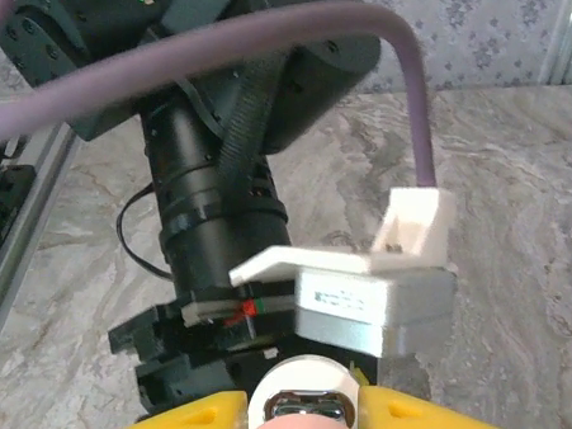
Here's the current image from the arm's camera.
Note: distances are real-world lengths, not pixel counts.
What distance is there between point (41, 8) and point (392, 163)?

41.9cm

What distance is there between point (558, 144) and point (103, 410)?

56.7cm

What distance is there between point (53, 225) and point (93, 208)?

4.0cm

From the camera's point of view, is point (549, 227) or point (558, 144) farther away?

point (558, 144)

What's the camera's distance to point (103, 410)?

31.9cm

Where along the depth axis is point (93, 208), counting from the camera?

49.6cm

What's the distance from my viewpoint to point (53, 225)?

47.4cm

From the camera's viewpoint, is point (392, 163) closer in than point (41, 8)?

no

